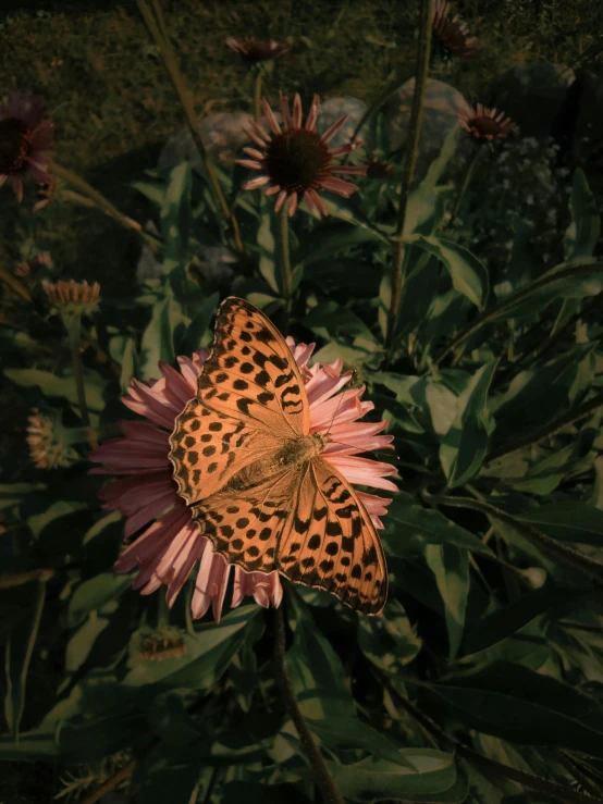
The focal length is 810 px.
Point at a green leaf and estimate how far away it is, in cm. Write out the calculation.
Location: (197, 656)
Edges: (126, 687), (260, 610)
Size in the image = sqrt((260 - 126)^2 + (687 - 610)^2) = 155 px
Real size: about 3.8 cm
Distance = focal length * real size / size in the image = 810 * 3.8 / 155 = 19.9 cm
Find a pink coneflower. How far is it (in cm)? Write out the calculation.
Location: (173, 512)
Edges: (125, 528), (371, 404)
Size in the image = sqrt((371 - 125)^2 + (528 - 404)^2) = 275 px
Real size: about 5.8 cm
Distance = focal length * real size / size in the image = 810 * 5.8 / 275 = 17.1 cm
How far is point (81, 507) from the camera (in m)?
0.21
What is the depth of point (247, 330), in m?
0.16
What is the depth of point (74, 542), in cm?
20.8
